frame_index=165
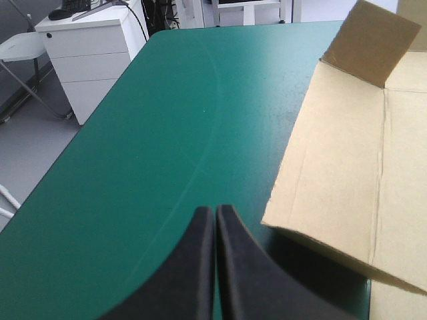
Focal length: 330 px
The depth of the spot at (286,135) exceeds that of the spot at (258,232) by 10.6 cm.
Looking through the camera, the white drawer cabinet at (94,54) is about 171.6 cm away.
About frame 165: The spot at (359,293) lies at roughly 26.2 cm from the camera.
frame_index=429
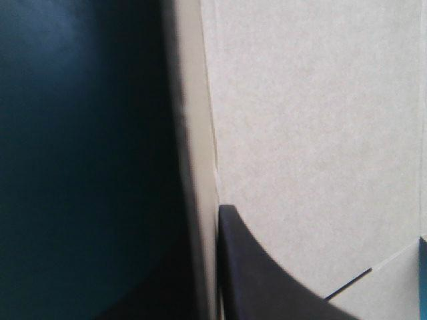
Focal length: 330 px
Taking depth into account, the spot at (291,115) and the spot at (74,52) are 12.6 cm apart.
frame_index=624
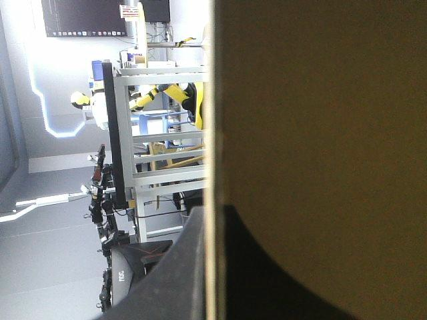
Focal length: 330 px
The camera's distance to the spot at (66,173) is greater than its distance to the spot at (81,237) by 127.3 cm.
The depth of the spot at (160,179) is 175.7 cm.
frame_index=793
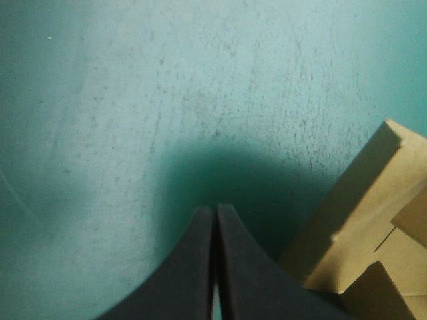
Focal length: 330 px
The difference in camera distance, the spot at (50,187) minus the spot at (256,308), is 16.4 cm.
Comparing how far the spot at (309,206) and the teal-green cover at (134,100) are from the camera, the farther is the spot at (309,206).
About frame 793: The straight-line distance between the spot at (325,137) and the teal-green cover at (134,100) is 22.0 cm.
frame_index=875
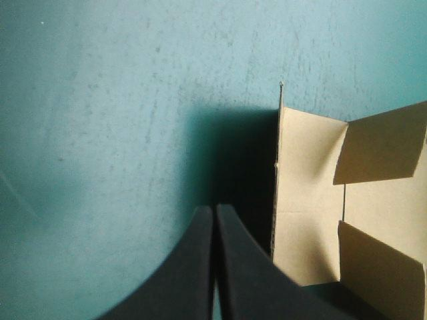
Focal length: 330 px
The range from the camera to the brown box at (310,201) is 34.5 cm.
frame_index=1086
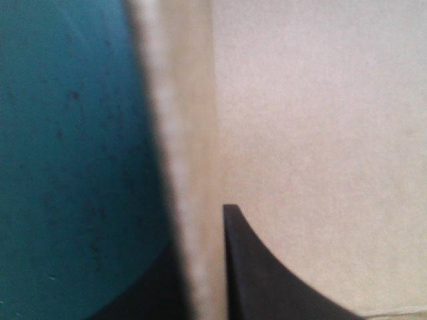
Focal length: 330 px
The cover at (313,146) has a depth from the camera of 14.6 cm.
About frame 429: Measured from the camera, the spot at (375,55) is 22.2 cm away.
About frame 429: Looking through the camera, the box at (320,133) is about 21.7 cm away.
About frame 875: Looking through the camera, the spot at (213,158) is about 29.1 cm away.
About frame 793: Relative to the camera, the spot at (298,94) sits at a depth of 35.0 cm.
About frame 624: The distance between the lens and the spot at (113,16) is 463.5 cm.
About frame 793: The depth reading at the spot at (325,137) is 36.9 cm.
